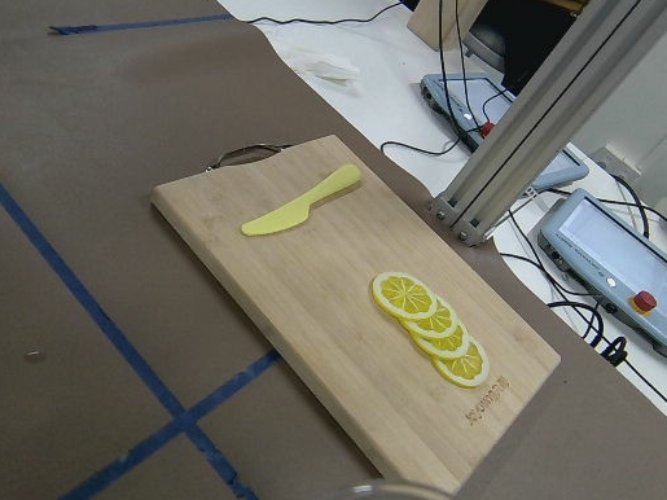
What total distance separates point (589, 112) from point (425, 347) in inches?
9.99

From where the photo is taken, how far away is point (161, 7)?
71.3 cm

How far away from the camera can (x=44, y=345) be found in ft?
1.257

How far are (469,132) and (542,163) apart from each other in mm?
458

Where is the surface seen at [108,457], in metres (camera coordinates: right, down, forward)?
(-0.134, 0.124, 0.355)

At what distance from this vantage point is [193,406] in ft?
1.310

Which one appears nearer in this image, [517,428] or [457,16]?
[517,428]

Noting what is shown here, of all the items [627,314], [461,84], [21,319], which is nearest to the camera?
[21,319]

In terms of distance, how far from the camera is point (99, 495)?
0.339m

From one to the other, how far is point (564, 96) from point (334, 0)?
31.53 inches

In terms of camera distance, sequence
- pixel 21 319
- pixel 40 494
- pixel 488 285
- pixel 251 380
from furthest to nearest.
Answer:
pixel 488 285, pixel 251 380, pixel 21 319, pixel 40 494

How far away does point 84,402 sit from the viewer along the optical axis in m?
0.370

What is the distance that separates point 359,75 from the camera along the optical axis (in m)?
1.044

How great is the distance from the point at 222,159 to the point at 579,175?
0.743 m

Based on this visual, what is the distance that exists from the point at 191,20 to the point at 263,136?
208 mm

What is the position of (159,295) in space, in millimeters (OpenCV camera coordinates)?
(-129, 34, 445)

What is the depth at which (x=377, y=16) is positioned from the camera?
1.254 meters

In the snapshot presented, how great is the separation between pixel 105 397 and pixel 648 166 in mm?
2376

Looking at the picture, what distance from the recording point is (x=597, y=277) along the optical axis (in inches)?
34.41

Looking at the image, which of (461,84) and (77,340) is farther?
(461,84)

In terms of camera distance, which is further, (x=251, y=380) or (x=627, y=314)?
(x=627, y=314)

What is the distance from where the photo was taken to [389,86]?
3.495 ft

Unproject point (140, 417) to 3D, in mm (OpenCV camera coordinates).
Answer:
(-122, 107, 379)
